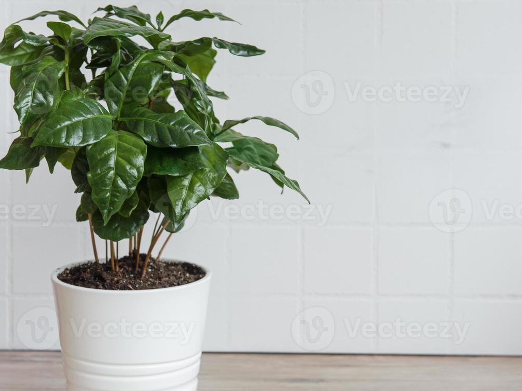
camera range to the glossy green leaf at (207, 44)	78.5 cm.
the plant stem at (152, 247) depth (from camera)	79.7 cm.
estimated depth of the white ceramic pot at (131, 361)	77.9 cm.
